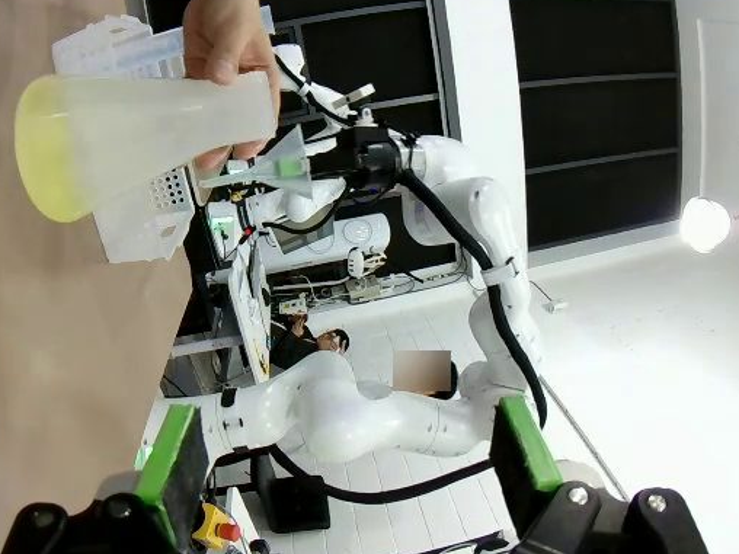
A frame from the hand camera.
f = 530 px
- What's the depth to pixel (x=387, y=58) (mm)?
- 4523 mm
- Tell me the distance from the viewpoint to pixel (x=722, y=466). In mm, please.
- 2850 mm
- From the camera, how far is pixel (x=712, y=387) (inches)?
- 138.3 in
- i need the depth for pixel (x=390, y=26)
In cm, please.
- 439.1 cm
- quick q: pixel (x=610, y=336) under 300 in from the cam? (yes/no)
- yes
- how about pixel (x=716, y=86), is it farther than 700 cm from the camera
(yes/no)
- no
